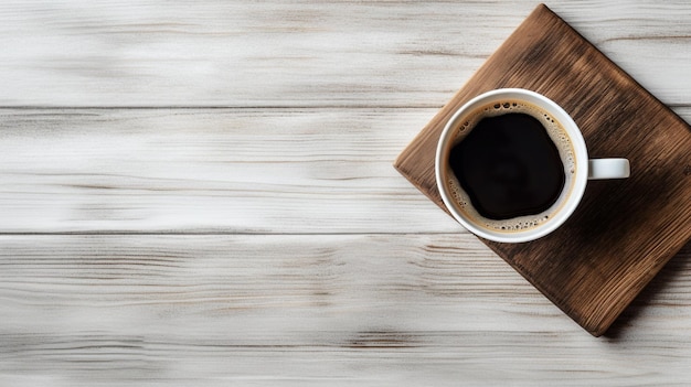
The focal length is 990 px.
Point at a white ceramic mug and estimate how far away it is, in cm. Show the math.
Location: (567, 159)
Edge pixels: (435, 168), (627, 170)
Apparent size = sqrt((627 - 435)^2 + (170 - 168)^2) = 192 px
True size ≈ 11.0 cm
Depth = focal length * true size / apparent size = 990 * 11.0 / 192 = 56.7 cm
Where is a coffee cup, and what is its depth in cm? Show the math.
Location: (514, 165)
Edge pixels: (435, 161), (627, 172)
Apparent size = sqrt((627 - 435)^2 + (172 - 161)^2) = 192 px
True size ≈ 11.3 cm
Depth = focal length * true size / apparent size = 990 * 11.3 / 192 = 58.3 cm
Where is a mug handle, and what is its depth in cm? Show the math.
Location: (608, 169)
Edge pixels: (588, 169), (629, 168)
Apparent size = sqrt((629 - 588)^2 + (169 - 168)^2) = 41 px
True size ≈ 2.3 cm
Depth = focal length * true size / apparent size = 990 * 2.3 / 41 = 55.5 cm
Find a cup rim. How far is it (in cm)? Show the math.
Location: (577, 161)
Edge pixels: (454, 113), (571, 214)
Apparent size = sqrt((571 - 454)^2 + (214 - 113)^2) = 155 px
True size ≈ 8.8 cm
Depth = focal length * true size / apparent size = 990 * 8.8 / 155 = 56.2 cm
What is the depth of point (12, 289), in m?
0.653
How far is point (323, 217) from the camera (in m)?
0.642
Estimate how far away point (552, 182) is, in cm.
58.4
